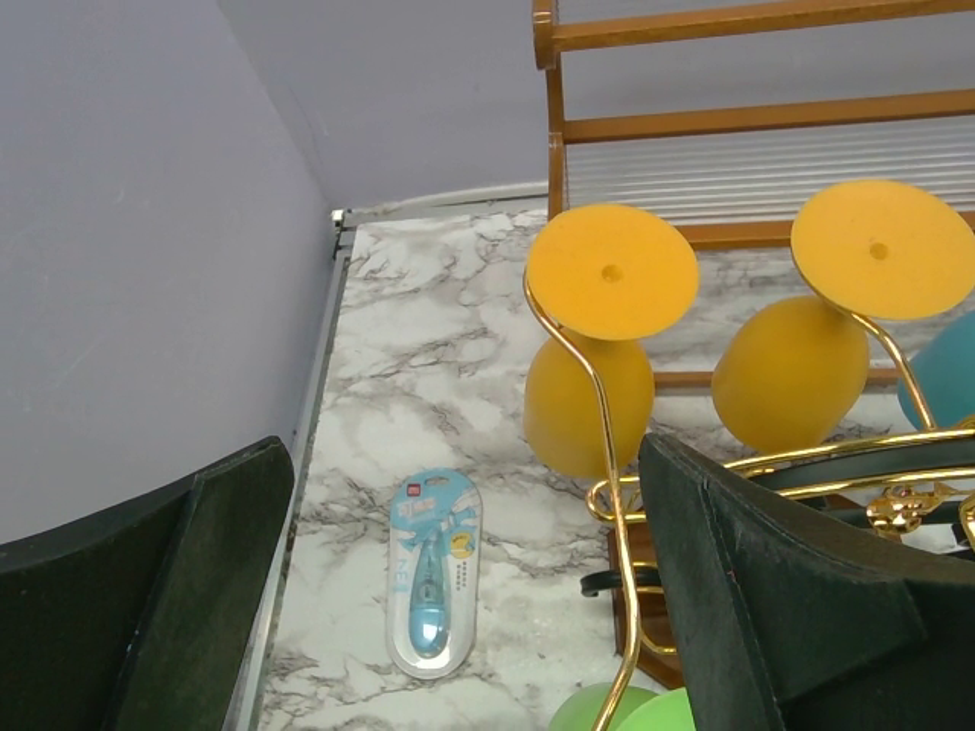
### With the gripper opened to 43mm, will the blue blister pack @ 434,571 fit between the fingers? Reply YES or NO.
NO

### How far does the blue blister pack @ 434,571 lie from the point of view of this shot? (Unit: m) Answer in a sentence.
The distance between the lens and the blue blister pack @ 434,571 is 0.486m.

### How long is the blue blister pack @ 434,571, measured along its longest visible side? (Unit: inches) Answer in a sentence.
The span of the blue blister pack @ 434,571 along its longest direction is 6.6in.

